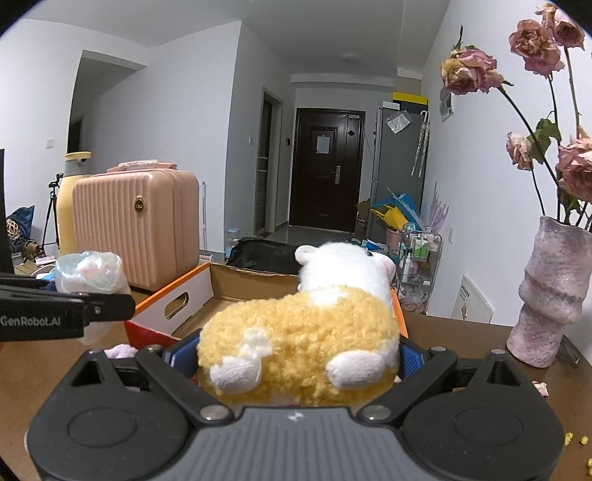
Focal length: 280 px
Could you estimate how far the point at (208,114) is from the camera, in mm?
Around 2427 millimetres.

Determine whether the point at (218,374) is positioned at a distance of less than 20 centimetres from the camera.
Yep

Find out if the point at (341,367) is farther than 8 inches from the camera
Nope

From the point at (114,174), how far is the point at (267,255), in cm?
About 90.8 centimetres, straight-line.

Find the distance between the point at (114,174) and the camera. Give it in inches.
It's roughly 16.9 inches from the lens.

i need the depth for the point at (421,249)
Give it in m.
It's roughly 1.714 metres from the lens.

